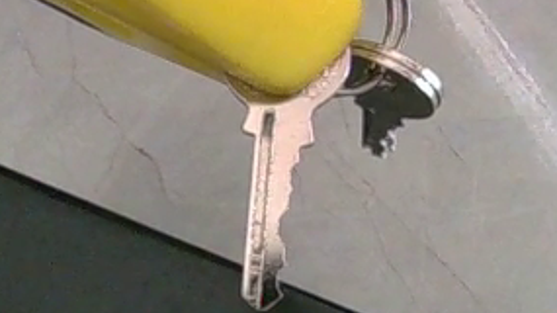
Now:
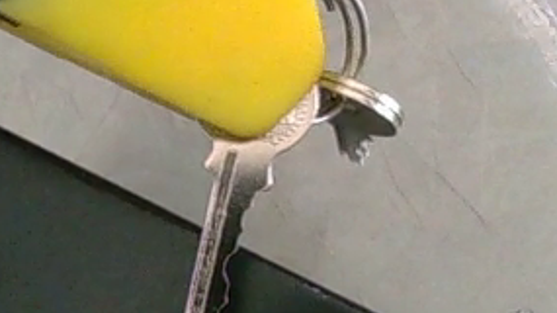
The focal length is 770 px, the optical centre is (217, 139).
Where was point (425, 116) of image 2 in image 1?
[415, 191]
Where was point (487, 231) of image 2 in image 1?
[478, 307]
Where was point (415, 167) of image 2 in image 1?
[406, 241]
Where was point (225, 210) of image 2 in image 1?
moved
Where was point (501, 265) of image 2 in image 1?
out of view
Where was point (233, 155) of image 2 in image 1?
moved
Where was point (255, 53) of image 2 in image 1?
moved
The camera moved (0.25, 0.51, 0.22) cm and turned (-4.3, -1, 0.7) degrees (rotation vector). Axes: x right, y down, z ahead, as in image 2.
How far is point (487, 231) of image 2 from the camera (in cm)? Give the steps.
Same point in image 1: (478, 307)
Lens distortion: small
Without the rotation = (478, 307) rotated by (4.3, 1, -0.7) degrees = (491, 245)
Disparity in y = 245 - 231 = 14 px
Pixels from centre = 245 - 139 = 106 px
Depth = (focal length * move down - pixels from centre * move ahead) / disparity = (770 * 0.51 - 106 * 0.22) / 14 = (392.7 - 23.32) / 14 = 369.38 / 14 = 26.4 cm
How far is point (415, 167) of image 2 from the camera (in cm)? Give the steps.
Same point in image 1: (406, 241)
Lens distortion: small
Without the rotation = (406, 241) rotated by (4.3, 1, -0.7) degrees = (420, 181)
Disparity in y = 181 - 167 = 14 px
Pixels from centre = 181 - 139 = 42 px
Depth = (focal length * move down - pixels from centre * move ahead) / disparity = (770 * 0.51 - 42 * 0.22) / 14 = (392.7 - 9.24) / 14 = 383.46 / 14 = 27.4 cm
